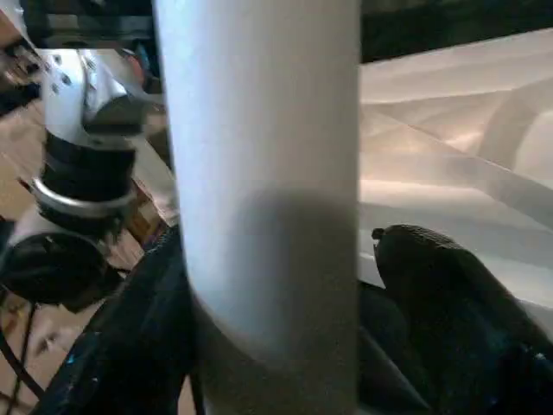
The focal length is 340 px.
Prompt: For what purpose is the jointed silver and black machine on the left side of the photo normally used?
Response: Moving and manipulating objects

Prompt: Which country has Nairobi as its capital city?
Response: Kenya

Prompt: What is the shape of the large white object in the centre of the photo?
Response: Cylindrical

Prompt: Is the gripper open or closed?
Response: The gripper is open, with its dark fingers apart on either side of the central object.

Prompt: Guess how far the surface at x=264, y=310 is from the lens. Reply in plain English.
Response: Its depth is about 6.6 centimeters.

